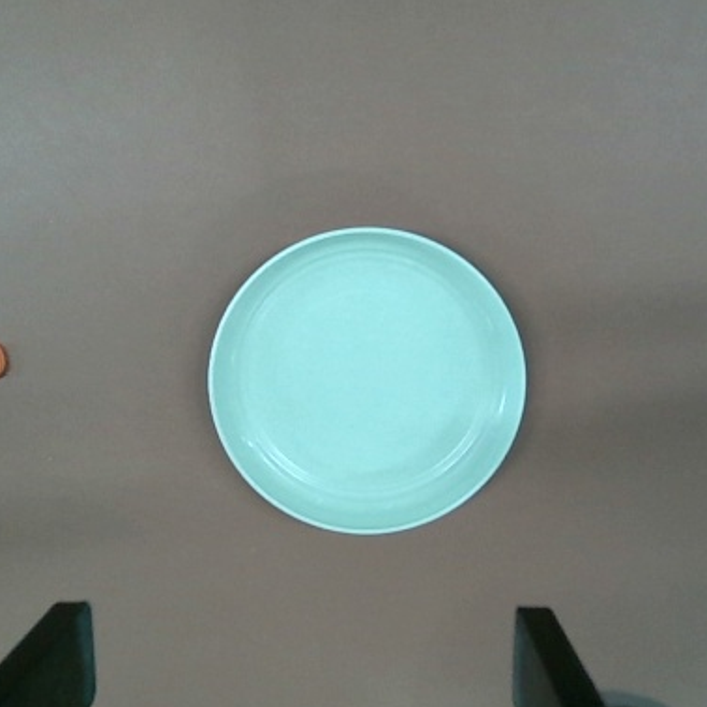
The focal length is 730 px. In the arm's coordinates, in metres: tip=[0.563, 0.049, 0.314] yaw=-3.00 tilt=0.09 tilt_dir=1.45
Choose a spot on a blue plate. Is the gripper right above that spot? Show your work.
Blue plate: pixel (367, 361)
Where the gripper would land: (347, 356)
Gap right in the picture ≈ 0.014 m
Gap up in the picture ≈ -0.004 m
Picture right, in the arm's axes = (cos(yaw), sin(yaw)) = (cos(-3.00), sin(-3.00)) = (-0.990, -0.141)
Picture up, in the arm's axes = (-sin(yaw), cos(yaw)) = (0.141, -0.990)
Move = gap right * picture right + gap up * picture up = 0.014 * (-0.990, -0.141) + (-0.004) * (0.141, -0.990) = (-0.014, 0.002) m
New position = tip + move = (0.563, 0.049) + (-0.014, 0.002) = (0.549, 0.051) m
Length of the move = sqrt((-0.014)^2 + 0.002^2) = 0.014 m
Lined up (within 0.02 m)? 0.014 < 0.02, so yes
